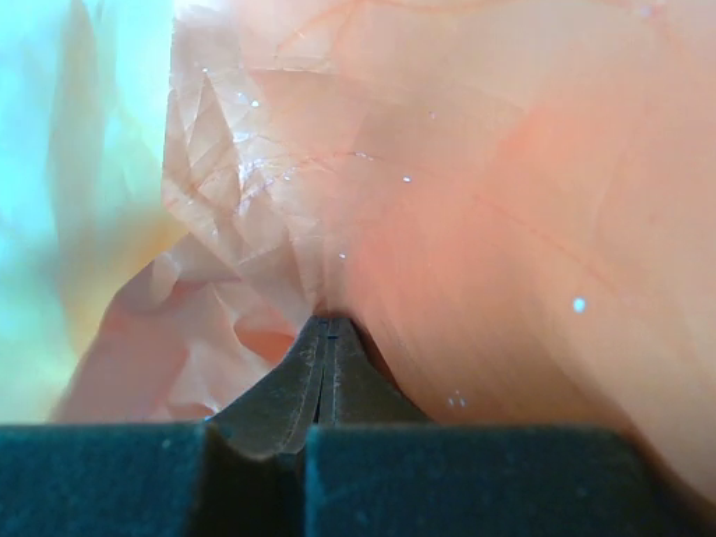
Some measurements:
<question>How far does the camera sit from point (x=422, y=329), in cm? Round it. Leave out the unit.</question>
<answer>11</answer>
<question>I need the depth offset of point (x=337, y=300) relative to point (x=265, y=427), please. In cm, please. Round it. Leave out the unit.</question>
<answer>6</answer>
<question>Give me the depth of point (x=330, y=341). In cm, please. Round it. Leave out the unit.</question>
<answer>12</answer>
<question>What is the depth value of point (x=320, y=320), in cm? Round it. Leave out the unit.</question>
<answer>14</answer>
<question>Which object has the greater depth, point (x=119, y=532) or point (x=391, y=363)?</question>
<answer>point (x=391, y=363)</answer>
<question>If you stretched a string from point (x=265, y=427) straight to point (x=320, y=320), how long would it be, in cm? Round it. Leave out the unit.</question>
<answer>6</answer>
